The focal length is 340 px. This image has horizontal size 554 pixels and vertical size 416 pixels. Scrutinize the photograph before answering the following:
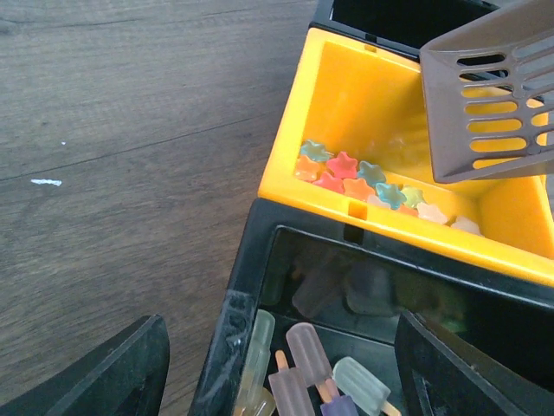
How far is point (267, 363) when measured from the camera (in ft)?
0.495

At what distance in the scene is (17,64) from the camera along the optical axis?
0.227 metres

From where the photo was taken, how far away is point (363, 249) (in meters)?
0.111

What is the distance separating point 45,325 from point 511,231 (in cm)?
25.6

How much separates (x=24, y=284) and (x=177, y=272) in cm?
6.8

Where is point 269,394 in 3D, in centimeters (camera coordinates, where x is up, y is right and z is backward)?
(-8.0, -0.5, -14.7)

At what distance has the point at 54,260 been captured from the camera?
16.4cm

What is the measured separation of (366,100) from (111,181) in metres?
0.157

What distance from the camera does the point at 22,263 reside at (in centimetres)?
16.0

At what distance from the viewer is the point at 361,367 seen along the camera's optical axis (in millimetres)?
160

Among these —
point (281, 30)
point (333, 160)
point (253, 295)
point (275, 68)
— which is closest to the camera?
point (253, 295)

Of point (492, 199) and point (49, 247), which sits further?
point (492, 199)

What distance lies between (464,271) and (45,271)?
0.181 m

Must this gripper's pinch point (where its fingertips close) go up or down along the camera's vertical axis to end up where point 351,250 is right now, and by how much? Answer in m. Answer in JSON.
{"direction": "up", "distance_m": 0.022}

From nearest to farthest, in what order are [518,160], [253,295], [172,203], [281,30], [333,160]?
[253,295] < [518,160] < [172,203] < [333,160] < [281,30]

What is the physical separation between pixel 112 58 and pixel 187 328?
8.20 inches

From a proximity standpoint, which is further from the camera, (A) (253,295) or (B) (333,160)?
(B) (333,160)

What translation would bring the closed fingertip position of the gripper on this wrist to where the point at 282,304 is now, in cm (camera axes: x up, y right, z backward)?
(-0.9, 0.0, -6.5)

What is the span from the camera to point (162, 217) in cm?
18.9

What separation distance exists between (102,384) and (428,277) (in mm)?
99

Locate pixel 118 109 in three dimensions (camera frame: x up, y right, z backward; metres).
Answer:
(0.068, -0.108, -0.225)

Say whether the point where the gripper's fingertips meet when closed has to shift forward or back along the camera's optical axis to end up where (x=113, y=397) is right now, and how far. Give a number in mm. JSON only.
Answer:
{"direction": "back", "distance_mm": 26}

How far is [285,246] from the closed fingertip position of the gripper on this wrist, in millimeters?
30

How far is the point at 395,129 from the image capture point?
0.215m

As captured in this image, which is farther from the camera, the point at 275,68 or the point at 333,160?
the point at 275,68

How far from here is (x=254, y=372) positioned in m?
0.148

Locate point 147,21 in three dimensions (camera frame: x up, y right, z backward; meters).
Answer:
(0.161, -0.113, -0.285)
